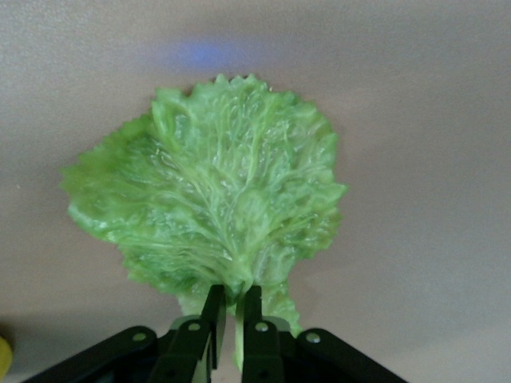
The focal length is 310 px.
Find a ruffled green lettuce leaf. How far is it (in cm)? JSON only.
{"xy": [211, 200], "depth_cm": 13.7}
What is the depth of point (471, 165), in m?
0.163
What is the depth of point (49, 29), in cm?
11.0
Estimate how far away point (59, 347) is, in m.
0.180
